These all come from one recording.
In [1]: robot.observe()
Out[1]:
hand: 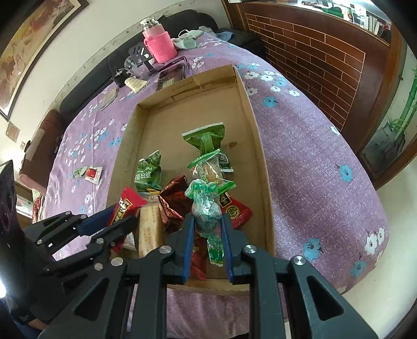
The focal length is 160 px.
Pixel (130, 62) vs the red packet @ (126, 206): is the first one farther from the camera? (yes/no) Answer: yes
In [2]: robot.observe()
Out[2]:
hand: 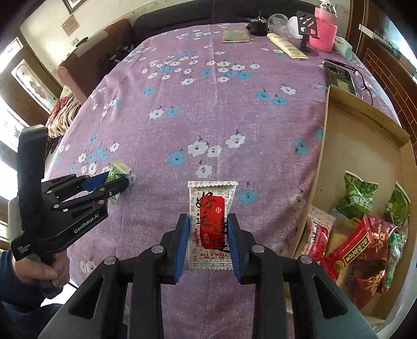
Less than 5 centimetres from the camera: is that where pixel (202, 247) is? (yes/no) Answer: no
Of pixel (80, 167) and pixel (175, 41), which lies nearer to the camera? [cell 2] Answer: pixel (80, 167)
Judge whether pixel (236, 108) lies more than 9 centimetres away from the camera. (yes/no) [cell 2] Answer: yes
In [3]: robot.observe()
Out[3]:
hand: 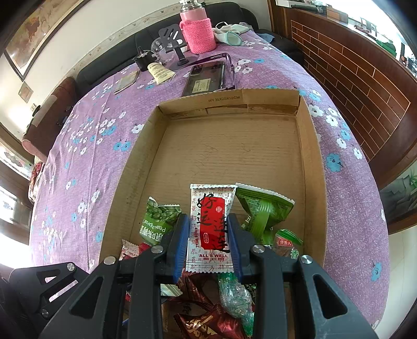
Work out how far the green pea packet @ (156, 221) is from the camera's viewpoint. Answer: 14.0 centimetres
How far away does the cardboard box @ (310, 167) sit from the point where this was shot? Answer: 13.3 centimetres
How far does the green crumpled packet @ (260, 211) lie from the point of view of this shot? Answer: 11.7 centimetres
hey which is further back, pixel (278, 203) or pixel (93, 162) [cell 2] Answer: pixel (93, 162)
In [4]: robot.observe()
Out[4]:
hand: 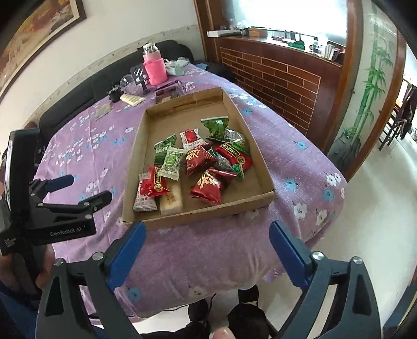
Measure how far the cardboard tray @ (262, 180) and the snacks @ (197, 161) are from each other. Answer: 9.8 centimetres
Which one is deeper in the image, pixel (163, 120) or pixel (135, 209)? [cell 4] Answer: pixel (163, 120)
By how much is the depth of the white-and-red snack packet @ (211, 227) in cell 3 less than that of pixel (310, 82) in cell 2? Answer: 10.9 centimetres
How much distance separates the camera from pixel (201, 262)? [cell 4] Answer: 18.0 centimetres
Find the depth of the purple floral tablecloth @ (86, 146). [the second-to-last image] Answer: 31.4 centimetres
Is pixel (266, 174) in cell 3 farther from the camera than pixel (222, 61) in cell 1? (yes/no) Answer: no
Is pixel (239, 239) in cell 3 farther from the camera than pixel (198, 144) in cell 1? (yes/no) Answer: no
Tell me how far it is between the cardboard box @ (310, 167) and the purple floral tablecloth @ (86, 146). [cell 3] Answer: 45.1 centimetres
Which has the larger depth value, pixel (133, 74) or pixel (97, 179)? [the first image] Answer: pixel (133, 74)
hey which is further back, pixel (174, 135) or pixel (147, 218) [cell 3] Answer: pixel (174, 135)
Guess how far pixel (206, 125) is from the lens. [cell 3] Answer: 21.4 centimetres
